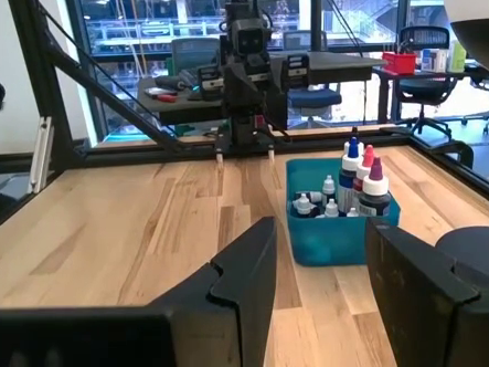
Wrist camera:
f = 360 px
Gripper needs to face the teal tray at (327,243). What's the shift across and up/down? No need to be exact. 3 centimeters to the right and 16 centimeters down
What lateral offset separates the cap at (376,185) from the gripper's fingertips? No need to be exact. 8 centimeters to the right
Advance the TCP 10 centimeters along its approach direction: would it remain short of the teal tray at (327,243)? Answer yes or no. yes
